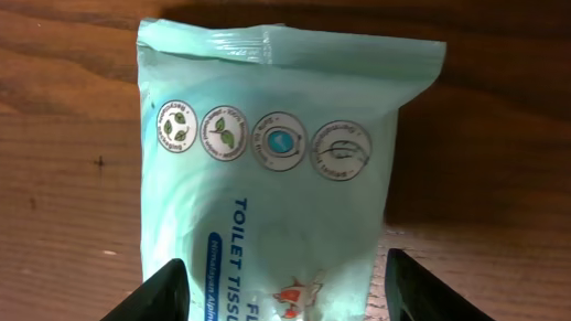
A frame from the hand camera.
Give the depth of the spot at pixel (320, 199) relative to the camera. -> The spot at pixel (320, 199) sits about 9.1 centimetres away.
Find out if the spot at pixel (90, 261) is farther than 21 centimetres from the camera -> No.
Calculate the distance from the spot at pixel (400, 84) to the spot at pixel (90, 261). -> They're about 13.1 centimetres apart.
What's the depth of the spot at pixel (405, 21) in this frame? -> It's roughly 10.1 centimetres from the lens.
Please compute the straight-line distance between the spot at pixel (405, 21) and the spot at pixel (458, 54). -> Around 1.7 centimetres.
